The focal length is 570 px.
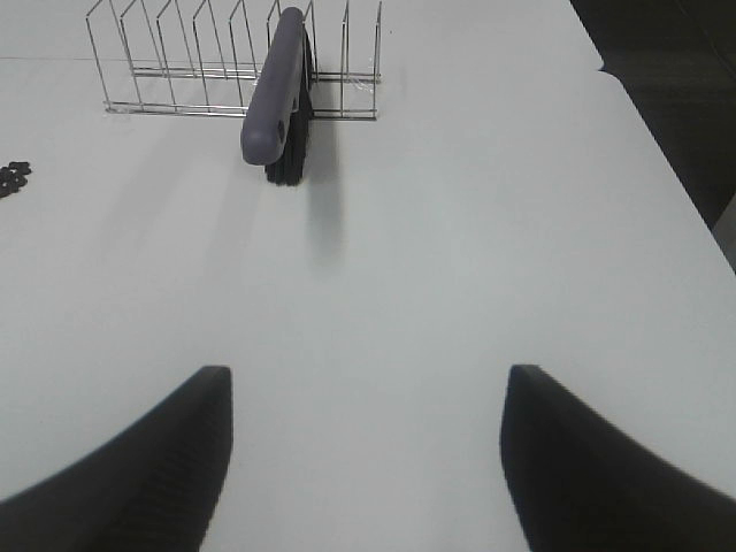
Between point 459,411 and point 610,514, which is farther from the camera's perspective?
point 459,411

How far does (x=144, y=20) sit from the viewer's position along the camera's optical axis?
2.557ft

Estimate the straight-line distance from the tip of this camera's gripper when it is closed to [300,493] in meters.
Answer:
0.26

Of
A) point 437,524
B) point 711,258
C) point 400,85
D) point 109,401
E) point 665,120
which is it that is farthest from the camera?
point 665,120

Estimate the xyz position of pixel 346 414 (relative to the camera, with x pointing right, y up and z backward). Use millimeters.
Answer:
(-14, -107, -388)

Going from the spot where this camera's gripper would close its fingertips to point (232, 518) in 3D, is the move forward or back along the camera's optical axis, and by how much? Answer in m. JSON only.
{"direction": "forward", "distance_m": 0.221}

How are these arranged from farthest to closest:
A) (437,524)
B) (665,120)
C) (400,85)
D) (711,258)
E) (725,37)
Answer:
(725,37), (665,120), (400,85), (711,258), (437,524)

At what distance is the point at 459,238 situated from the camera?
50.7cm

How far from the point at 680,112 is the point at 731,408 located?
2.23m

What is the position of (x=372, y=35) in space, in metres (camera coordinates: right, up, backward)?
(0.005, 0.295, -0.771)

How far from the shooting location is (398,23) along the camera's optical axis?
31.33 inches

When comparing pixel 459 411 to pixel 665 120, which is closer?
pixel 459 411

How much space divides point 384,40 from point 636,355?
20.47 inches

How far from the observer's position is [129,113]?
0.63 meters

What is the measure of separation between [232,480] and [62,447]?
11.3 centimetres

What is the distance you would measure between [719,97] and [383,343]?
2518mm

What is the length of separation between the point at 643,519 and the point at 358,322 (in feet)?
1.23

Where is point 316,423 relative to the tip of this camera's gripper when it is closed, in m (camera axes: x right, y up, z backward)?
(-0.034, -0.080, -0.263)

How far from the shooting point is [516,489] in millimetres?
112

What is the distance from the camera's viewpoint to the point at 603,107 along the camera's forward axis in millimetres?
657

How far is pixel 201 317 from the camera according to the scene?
1.447 ft

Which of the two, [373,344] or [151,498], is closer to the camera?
[151,498]

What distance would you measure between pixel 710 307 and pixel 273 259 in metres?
0.35

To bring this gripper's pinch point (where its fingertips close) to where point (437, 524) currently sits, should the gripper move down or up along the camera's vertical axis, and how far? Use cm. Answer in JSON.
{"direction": "down", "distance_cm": 12.7}

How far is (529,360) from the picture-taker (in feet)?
1.38

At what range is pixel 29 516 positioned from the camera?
0.217ft

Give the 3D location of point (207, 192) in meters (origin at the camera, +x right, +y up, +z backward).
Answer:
(-0.151, 0.060, -0.542)
